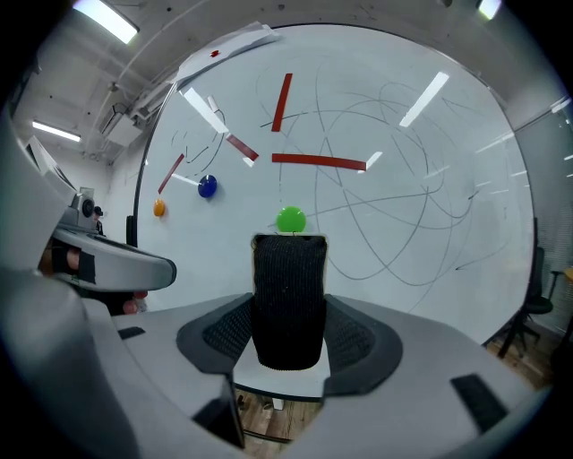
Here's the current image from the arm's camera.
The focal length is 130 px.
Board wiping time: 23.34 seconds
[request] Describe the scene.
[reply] A gripper holds a dark block in front of a large whiteboard covered in thin, curving scribbles. Red strips and small round colored pieces are on the board, and bright ceiling lights reflect off its surface. The room around it has pale walls and a chair at the right.
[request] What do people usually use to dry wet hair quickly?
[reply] A hair dryer
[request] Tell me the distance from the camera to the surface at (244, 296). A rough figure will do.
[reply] 10 cm
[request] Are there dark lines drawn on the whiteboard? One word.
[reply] Yes
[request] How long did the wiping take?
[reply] The wiping took 23.34 seconds.
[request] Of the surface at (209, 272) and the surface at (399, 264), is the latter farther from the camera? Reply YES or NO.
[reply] NO
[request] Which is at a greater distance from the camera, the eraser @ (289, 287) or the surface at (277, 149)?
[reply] the surface at (277, 149)
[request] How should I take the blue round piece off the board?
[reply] Grip it by its edges and pull it gently away from the board.
